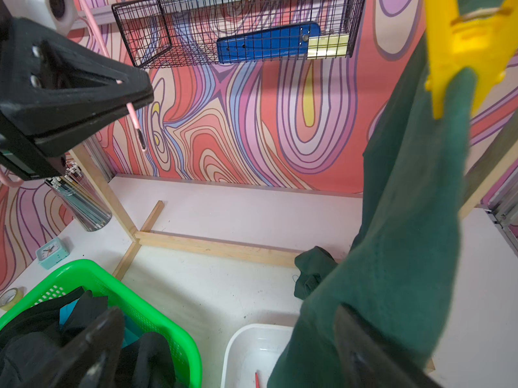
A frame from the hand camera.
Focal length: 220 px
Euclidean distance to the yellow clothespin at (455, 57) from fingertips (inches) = 4
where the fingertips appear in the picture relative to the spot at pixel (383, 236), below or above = below
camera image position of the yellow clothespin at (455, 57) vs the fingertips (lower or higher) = higher
